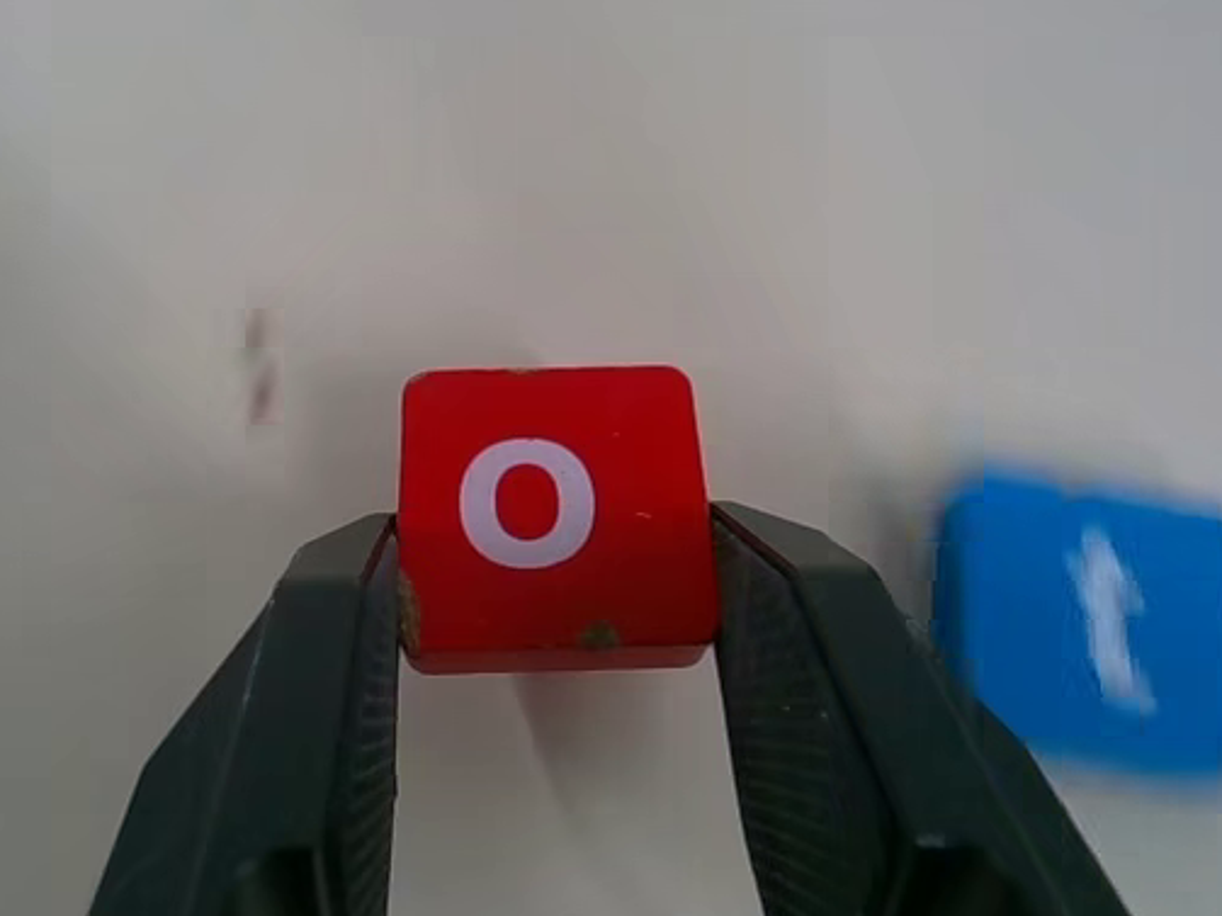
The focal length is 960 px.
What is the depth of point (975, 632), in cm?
11.2
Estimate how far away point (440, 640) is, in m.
0.095
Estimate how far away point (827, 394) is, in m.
0.131
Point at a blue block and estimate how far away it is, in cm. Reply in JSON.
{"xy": [1092, 611], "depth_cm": 11.1}
